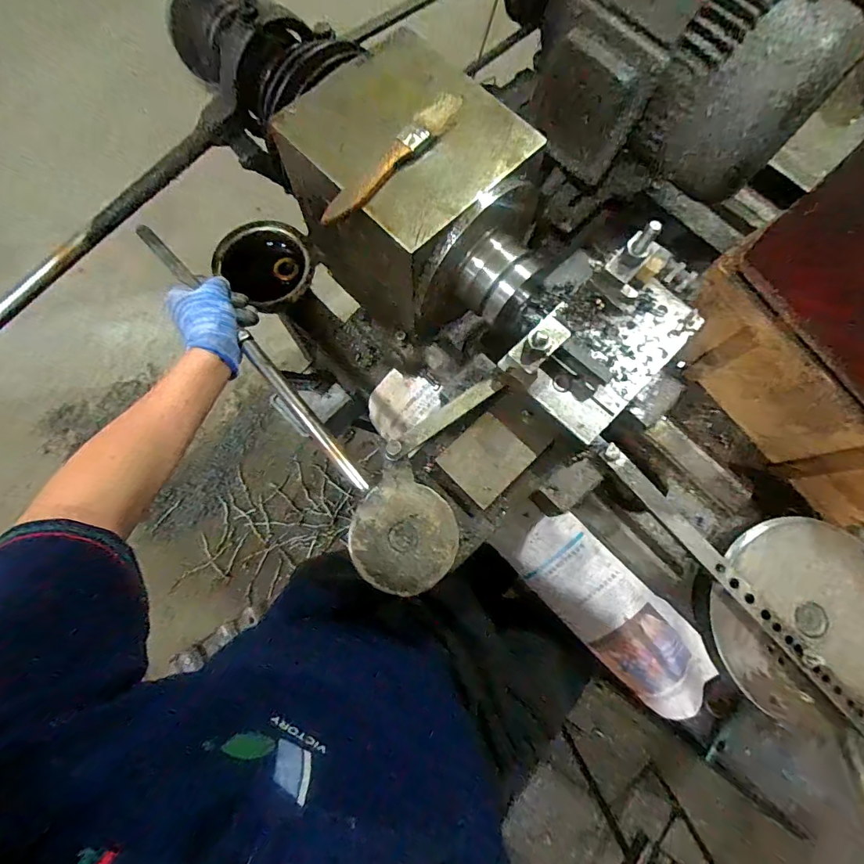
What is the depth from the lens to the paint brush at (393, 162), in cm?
34.8
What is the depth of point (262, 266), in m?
0.59
